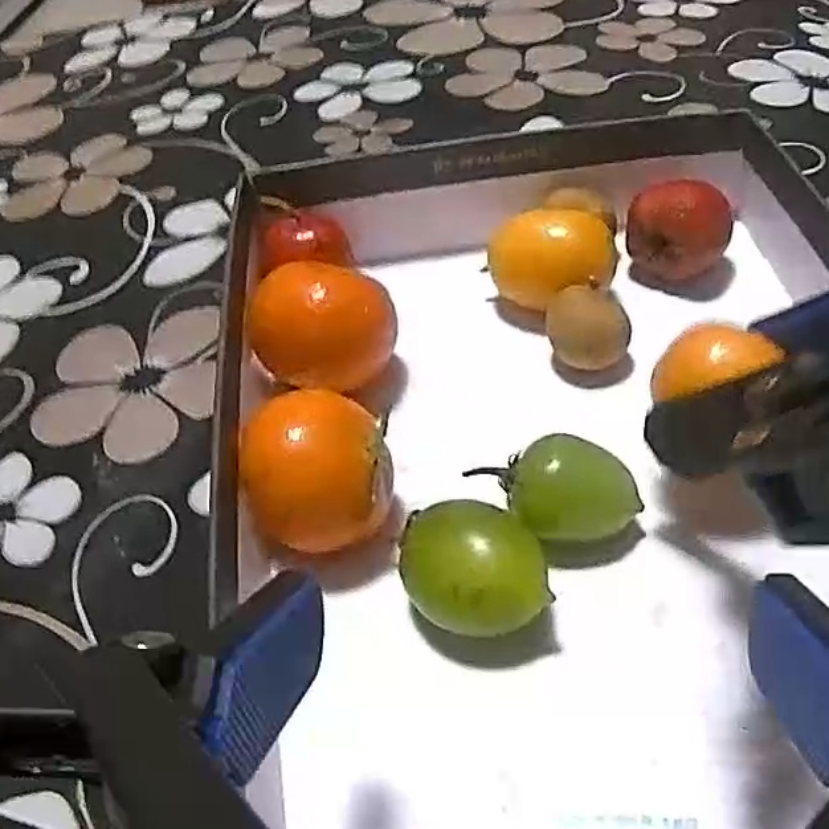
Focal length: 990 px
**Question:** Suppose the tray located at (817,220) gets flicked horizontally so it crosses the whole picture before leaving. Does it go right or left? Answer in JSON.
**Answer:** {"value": "left"}

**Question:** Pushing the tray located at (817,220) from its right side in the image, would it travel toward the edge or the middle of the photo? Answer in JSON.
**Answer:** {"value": "the middle"}

